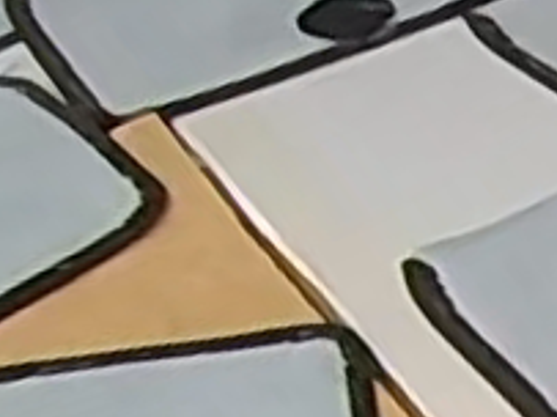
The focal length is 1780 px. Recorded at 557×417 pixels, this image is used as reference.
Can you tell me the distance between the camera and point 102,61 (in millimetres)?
697

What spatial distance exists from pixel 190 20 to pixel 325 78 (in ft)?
0.217

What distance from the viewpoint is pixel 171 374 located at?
0.553 metres

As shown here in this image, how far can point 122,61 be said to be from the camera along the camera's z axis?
0.690m

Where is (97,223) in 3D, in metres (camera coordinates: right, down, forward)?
(-0.061, 0.005, 0.616)

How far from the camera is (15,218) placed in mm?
623

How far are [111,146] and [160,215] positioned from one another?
40 millimetres

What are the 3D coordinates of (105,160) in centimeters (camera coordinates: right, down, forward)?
(-6.1, -1.7, 63.9)

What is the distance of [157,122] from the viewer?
657 millimetres

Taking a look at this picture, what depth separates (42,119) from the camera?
667 mm

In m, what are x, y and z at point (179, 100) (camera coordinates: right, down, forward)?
(-0.037, -0.041, 0.672)

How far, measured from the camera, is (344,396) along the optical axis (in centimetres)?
52.9

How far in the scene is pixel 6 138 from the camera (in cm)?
65.8

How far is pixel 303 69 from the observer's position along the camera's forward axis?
2.232ft

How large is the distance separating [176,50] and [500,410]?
0.760 ft

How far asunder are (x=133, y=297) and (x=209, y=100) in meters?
0.113
